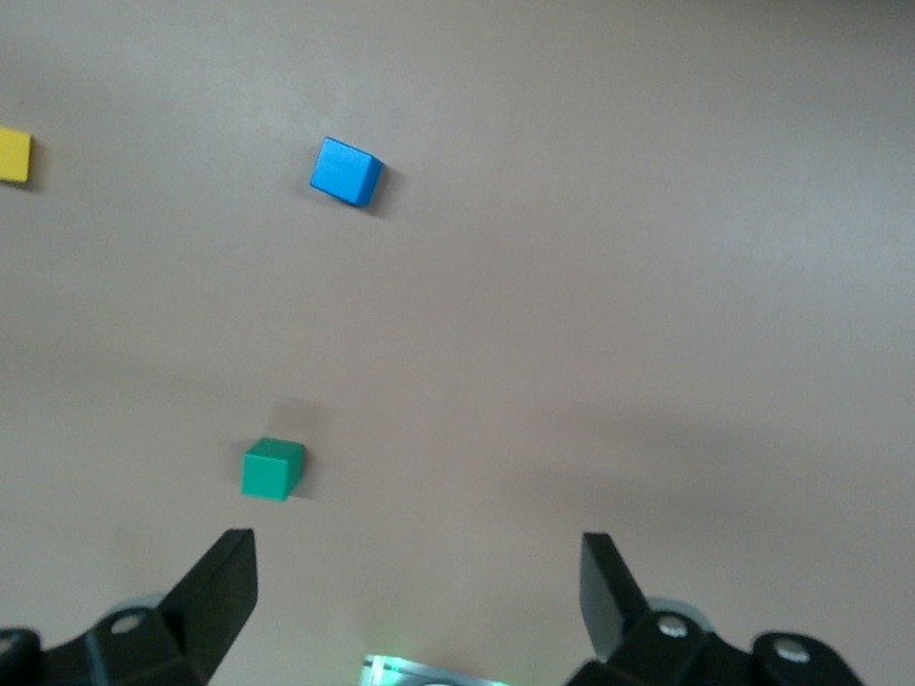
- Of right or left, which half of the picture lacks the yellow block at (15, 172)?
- Right
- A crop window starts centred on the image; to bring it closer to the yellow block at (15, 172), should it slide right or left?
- Left
